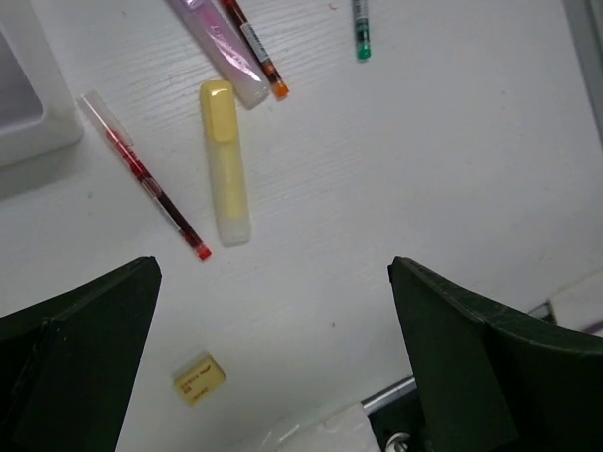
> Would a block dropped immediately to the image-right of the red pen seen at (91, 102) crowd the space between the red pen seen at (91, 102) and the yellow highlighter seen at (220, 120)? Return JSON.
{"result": "yes"}
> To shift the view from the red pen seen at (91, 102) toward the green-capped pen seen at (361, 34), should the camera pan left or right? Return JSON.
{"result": "right"}
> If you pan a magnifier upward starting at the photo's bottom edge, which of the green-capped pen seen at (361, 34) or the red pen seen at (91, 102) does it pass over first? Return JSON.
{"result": "the red pen"}
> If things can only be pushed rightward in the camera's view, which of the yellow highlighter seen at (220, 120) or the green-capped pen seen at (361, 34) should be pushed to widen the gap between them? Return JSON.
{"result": "the green-capped pen"}
